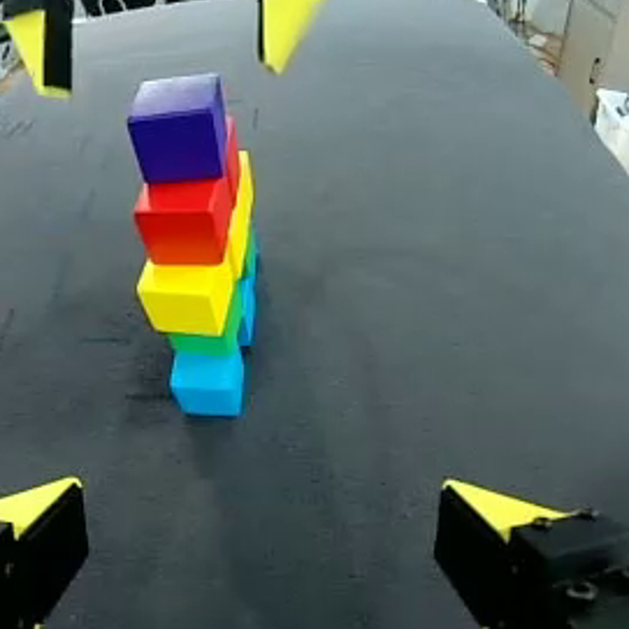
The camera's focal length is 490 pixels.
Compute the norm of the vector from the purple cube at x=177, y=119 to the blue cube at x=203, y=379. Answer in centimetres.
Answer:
12.4 centimeters
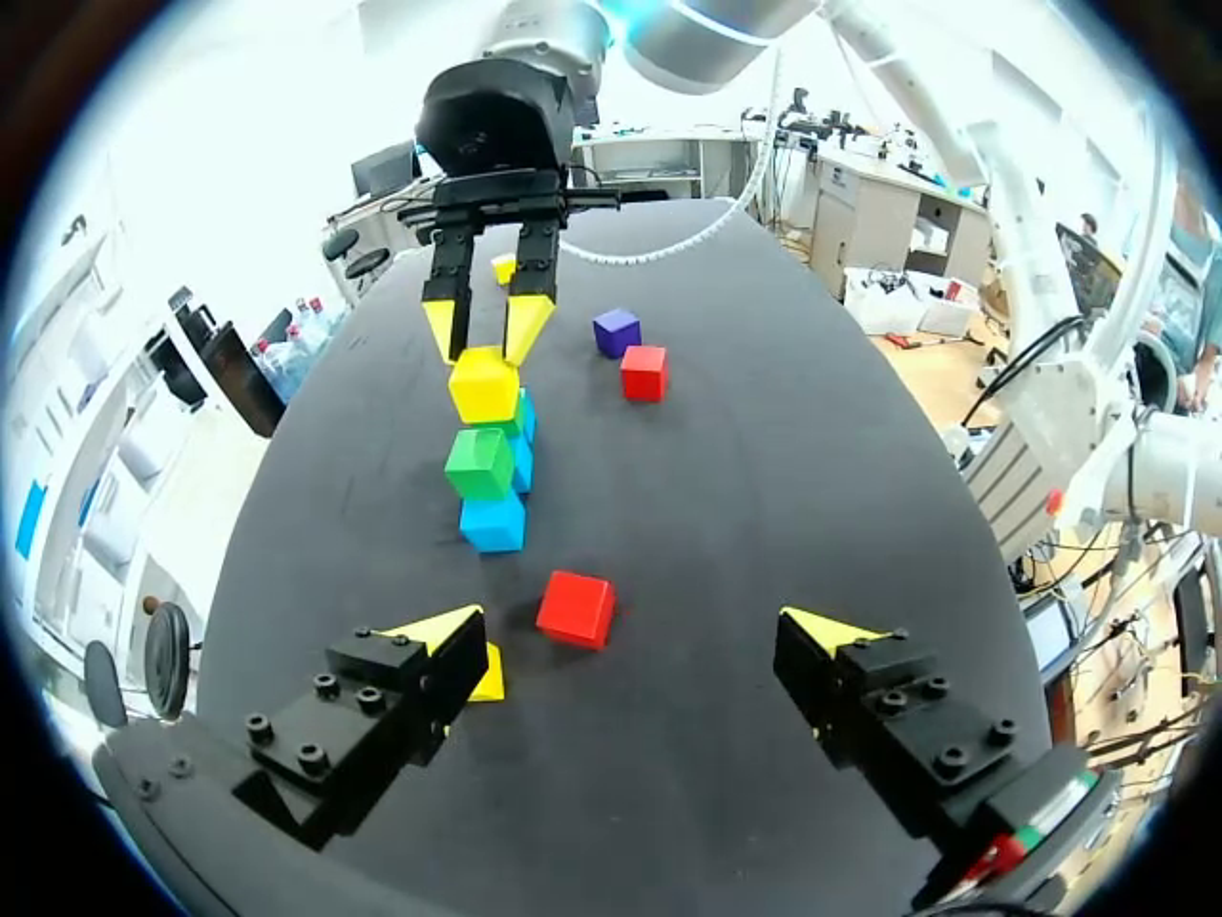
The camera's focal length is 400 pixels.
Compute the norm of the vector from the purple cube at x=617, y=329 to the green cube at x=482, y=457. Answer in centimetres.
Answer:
17.4 centimeters
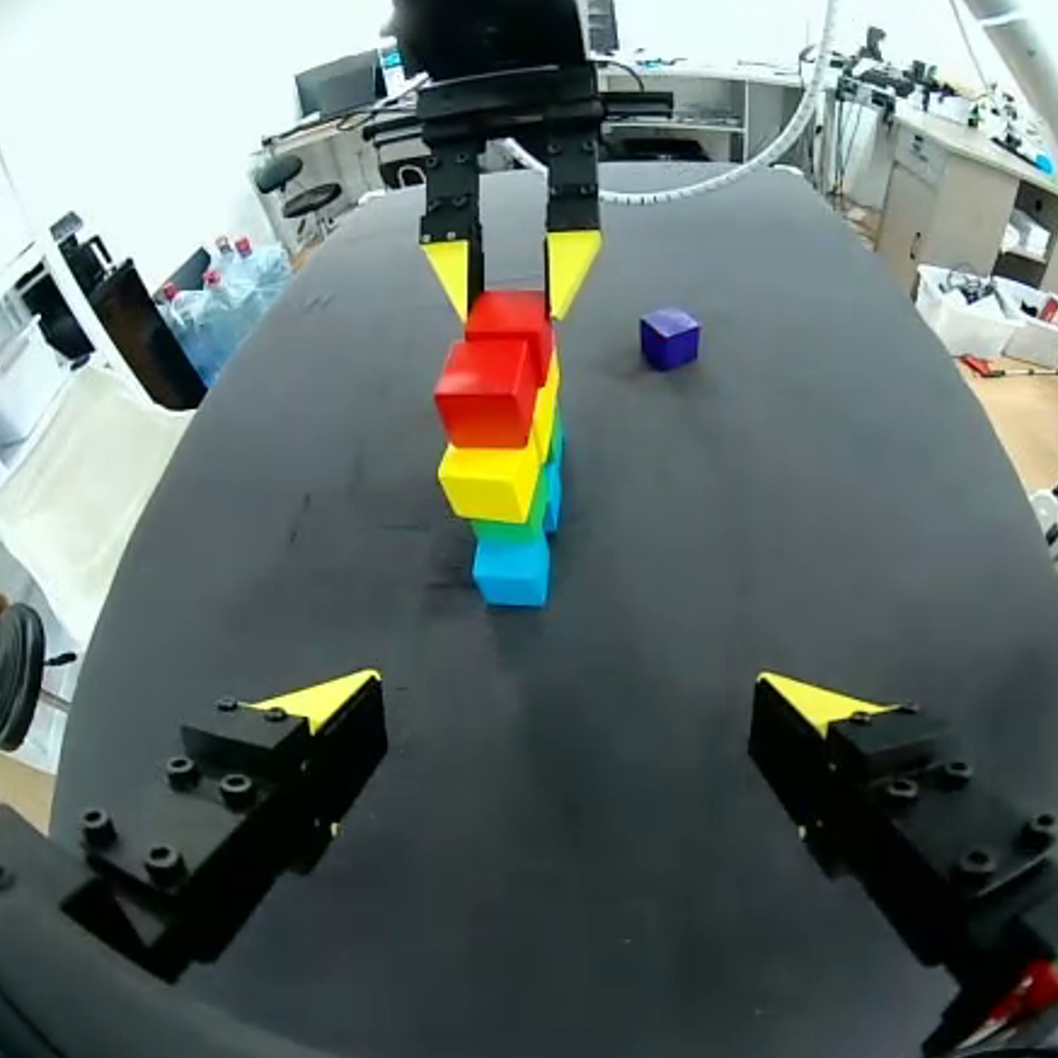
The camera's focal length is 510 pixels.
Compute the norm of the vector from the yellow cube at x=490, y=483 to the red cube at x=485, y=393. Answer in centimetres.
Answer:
3.4 centimeters
